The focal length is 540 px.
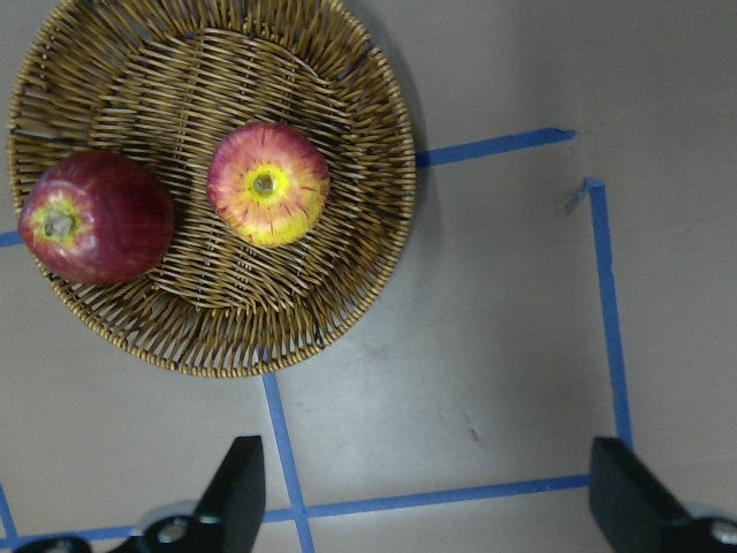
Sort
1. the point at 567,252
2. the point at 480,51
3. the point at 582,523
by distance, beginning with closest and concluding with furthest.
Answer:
the point at 480,51
the point at 567,252
the point at 582,523

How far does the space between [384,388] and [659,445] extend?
0.196m

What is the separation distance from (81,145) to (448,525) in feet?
1.217

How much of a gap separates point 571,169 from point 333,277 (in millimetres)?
167

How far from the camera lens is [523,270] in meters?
0.356

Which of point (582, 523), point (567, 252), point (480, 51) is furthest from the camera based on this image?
point (582, 523)

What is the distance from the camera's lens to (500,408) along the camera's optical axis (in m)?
0.379

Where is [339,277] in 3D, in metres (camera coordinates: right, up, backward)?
(-0.026, -0.001, -0.353)

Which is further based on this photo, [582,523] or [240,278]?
[582,523]

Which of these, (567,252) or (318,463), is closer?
(567,252)

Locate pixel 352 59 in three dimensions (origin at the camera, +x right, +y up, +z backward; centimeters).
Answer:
(-1.5, 12.6, -31.2)

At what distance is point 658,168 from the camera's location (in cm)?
33.6

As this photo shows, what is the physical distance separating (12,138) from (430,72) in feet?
0.855

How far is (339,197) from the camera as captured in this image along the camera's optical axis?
13.89 inches

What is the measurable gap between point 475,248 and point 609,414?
0.151m

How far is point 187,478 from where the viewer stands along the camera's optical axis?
410 millimetres

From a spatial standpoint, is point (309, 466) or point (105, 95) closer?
point (105, 95)

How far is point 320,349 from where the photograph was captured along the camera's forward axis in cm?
33.5

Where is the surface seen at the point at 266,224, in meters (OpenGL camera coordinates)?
(-0.061, 0.028, -0.291)

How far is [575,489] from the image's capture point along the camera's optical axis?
38.7cm

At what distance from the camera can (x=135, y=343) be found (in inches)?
13.73

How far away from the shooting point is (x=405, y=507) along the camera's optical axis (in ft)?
1.316

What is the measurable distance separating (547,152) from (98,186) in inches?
10.41
